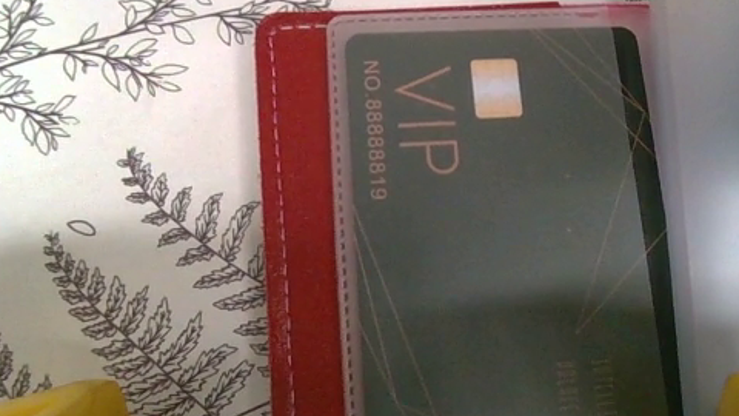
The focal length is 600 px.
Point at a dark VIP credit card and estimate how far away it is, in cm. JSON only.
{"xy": [522, 399], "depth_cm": 9.5}
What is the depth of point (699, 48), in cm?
10.5
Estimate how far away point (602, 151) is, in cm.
10.6
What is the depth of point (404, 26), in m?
0.109
